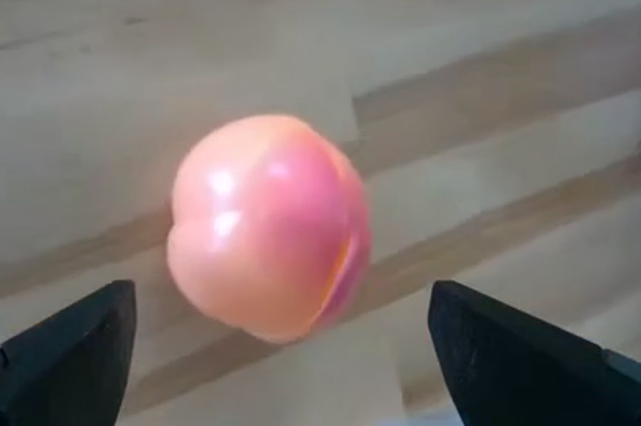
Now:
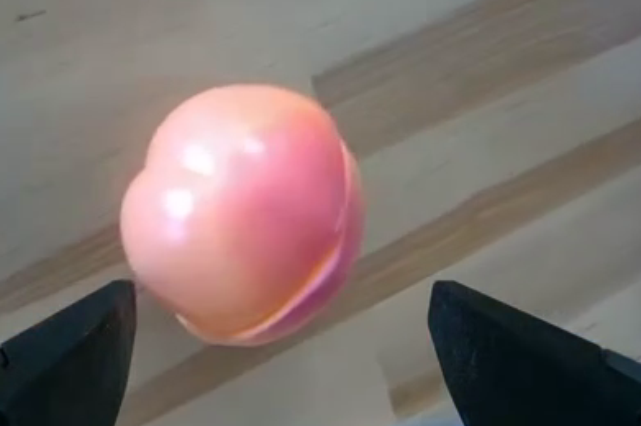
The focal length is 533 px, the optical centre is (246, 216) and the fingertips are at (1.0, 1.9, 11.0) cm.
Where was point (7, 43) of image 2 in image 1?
[111, 42]
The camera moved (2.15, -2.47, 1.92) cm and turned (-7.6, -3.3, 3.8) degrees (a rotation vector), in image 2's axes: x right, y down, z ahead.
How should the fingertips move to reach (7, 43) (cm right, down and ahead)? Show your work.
In image 1: (111, 42)
Lens distortion: small
Corrected for the turn = (111, 42) rotated by (7.6, 3.3, -3.8) degrees = (123, -28)
Disparity in x = 123 - 7 = 116 px
Pixels from centre = 123 - 246 = -123 px
Depth = (focal length * move right - pixels from centre * move ahead) / disparity = (533 * 2.15 - (-123) * 1.92) / 116 = (1145.95 - (-236.16)) / 116 = 1382.11 / 116 = 11.9 cm
Right of the camera = (x - centre x) * depth / focal length = (7 - 246) * 11.9 / 533 = -5.3 cm
Down from the camera = (y - centre y) * depth / focal length = (43 - 216) * 11.9 / 533 = -3.9 cm
From the fingertips = (right, down, depth) - fingertips = (-5.3, -3.9, 11.9) - (1.0, 1.9, 11.0) = (-6.3, -5.8, 0.9) cm
Between the fingers? no
